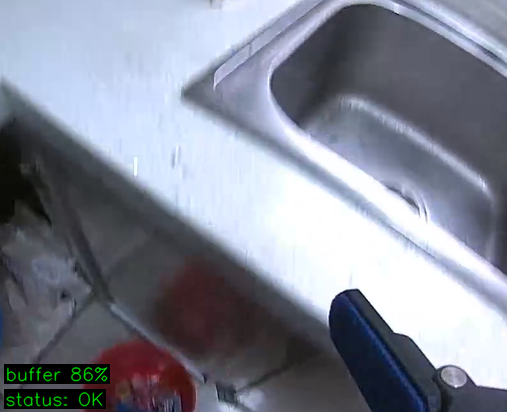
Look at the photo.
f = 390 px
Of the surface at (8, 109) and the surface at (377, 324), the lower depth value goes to the surface at (377, 324).
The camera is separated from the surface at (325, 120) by 53.1 cm.
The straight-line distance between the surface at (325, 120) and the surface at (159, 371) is 63.2 cm.
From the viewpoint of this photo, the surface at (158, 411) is 75.6 cm away.
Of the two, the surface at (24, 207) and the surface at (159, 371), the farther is the surface at (159, 371).
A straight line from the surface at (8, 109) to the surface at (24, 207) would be 40.1 cm long.
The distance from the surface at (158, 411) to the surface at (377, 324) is 81.1 cm.
